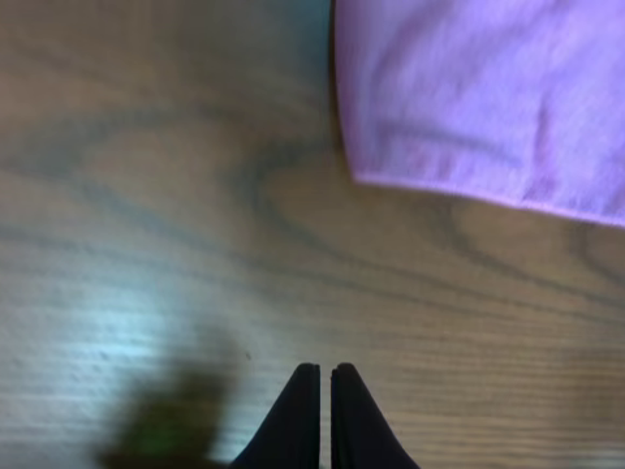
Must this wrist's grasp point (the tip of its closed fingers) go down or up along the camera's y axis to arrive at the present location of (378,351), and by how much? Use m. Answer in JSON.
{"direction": "down", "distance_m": 0.032}

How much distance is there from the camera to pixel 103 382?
209 millimetres

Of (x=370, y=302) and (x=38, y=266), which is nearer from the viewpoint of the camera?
(x=38, y=266)

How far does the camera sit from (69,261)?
20.3 cm

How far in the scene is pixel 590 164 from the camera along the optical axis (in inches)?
9.79

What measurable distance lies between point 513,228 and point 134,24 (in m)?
0.232

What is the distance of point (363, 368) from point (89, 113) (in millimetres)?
191

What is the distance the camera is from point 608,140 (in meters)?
0.251

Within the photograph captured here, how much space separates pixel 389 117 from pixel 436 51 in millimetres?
48

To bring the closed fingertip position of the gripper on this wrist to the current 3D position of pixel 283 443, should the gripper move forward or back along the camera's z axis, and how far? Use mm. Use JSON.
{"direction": "back", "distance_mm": 35}

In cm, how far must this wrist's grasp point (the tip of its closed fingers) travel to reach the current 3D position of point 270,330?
13.3

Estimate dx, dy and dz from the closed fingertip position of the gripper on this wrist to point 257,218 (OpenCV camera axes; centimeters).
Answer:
(-3.0, -4.2, 12.4)

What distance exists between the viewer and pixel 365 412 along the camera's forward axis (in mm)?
69

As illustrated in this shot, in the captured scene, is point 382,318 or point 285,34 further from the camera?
point 382,318

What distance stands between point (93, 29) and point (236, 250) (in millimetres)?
124

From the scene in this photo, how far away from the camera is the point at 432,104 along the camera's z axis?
22.7 cm

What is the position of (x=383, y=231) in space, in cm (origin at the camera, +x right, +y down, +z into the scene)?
(3.9, -0.2, 23.3)

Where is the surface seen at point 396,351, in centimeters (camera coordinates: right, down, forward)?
(4.8, 6.7, 24.0)

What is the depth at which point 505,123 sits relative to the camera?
0.236m

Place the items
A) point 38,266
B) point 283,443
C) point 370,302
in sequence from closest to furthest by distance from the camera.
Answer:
point 283,443 < point 38,266 < point 370,302

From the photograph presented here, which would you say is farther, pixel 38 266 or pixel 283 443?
pixel 38 266

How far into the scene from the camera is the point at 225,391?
22.2cm

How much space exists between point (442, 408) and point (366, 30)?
0.715 ft

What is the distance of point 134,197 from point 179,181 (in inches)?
0.87

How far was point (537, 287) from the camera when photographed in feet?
0.840

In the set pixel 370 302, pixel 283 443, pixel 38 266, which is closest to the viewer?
pixel 283 443

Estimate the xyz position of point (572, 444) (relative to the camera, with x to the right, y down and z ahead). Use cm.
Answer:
(16.9, 13.7, 26.8)
